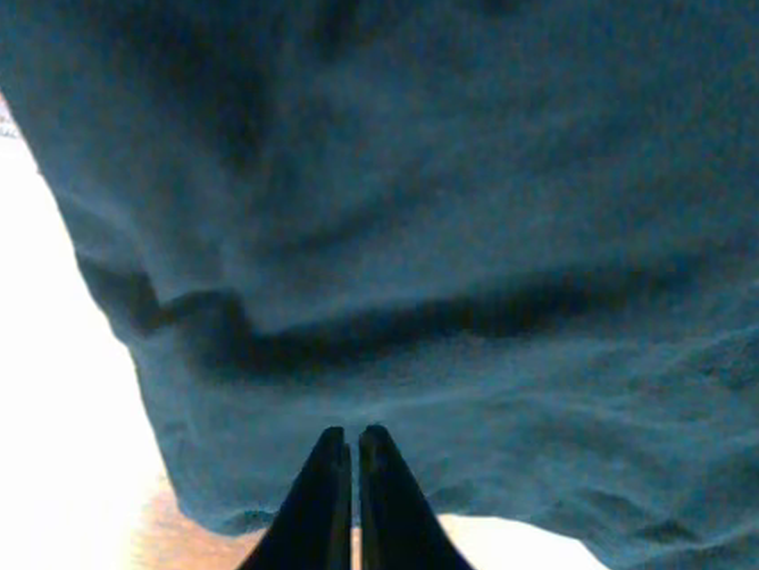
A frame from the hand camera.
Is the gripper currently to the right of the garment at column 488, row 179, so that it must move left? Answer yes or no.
no
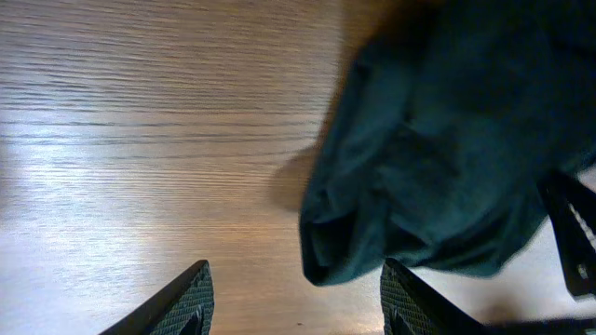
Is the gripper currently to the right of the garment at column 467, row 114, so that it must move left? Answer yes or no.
no
